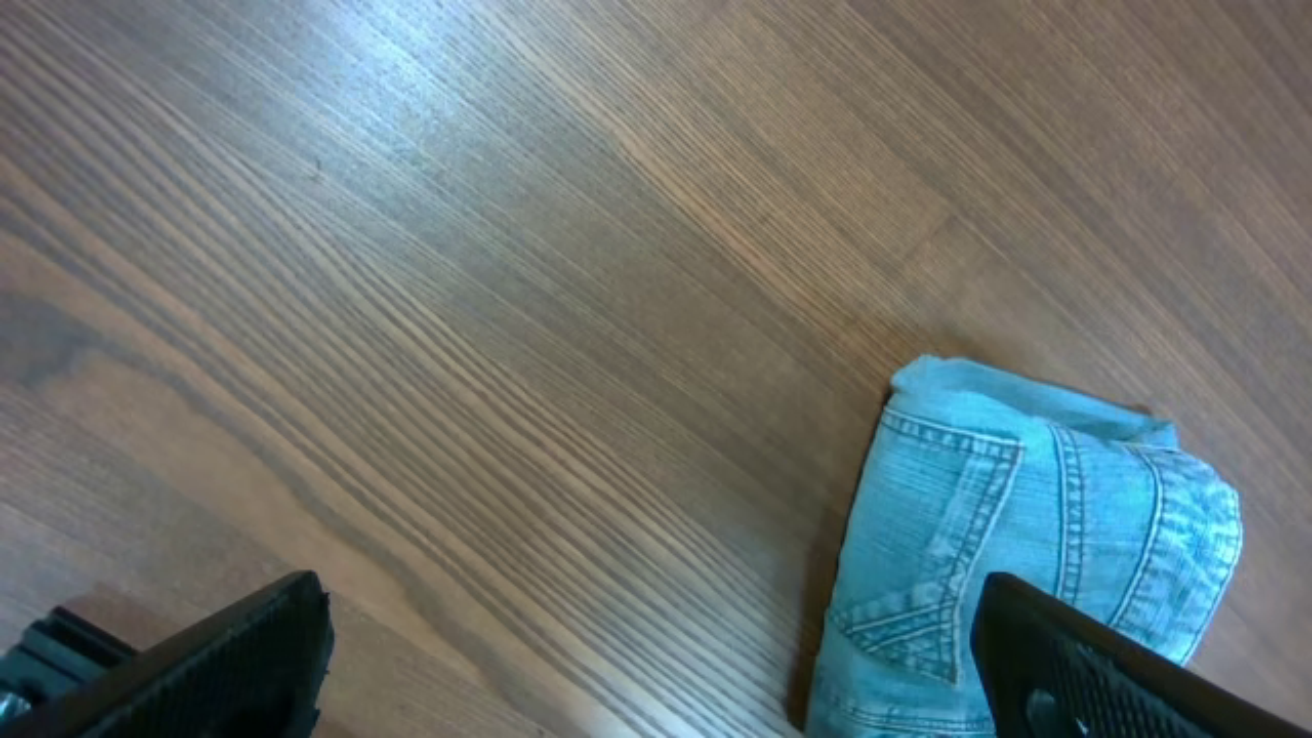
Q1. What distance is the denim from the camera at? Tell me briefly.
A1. The camera sees the denim at a depth of 32.2 centimeters.

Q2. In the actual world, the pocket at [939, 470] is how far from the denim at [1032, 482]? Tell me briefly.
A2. The distance separating the pocket at [939, 470] and the denim at [1032, 482] is roughly 4.2 centimeters.

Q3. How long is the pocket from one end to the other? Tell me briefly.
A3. The span of the pocket along its longest direction is 12.7 centimeters.

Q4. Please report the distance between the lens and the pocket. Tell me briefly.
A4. Looking through the camera, the pocket is about 33.4 centimeters away.

